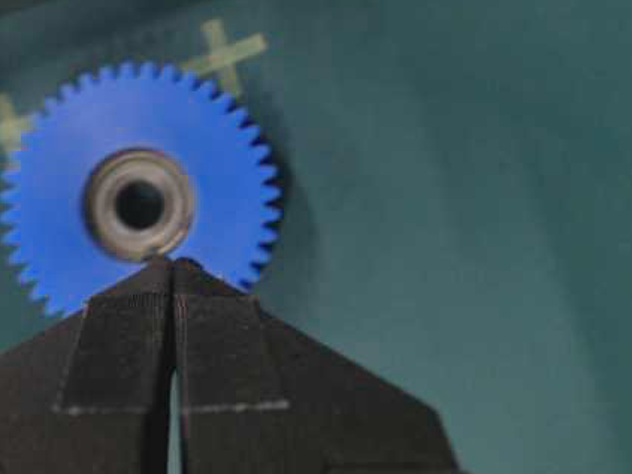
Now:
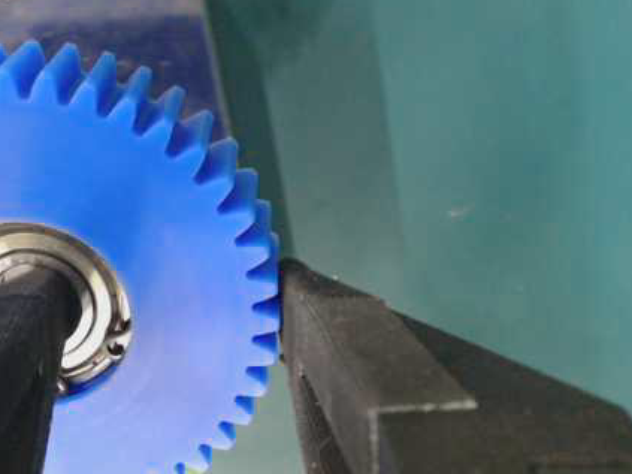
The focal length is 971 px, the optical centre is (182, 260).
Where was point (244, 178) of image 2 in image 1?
moved
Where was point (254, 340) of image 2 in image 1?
moved
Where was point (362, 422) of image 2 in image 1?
on the gripper
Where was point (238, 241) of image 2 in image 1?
moved
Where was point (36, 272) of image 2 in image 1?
moved
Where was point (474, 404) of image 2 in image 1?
on the gripper
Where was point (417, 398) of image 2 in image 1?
on the gripper
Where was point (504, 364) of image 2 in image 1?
on the gripper
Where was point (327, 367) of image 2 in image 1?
on the gripper
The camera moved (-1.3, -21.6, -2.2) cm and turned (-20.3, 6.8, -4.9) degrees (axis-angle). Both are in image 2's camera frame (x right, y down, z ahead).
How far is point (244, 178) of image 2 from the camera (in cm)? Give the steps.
In image 1: it moved, so can't triangulate
Depth by eye ≈ 16.1 cm
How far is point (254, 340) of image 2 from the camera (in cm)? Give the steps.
In image 1: it moved, so can't triangulate
Depth by eye ≈ 16.0 cm
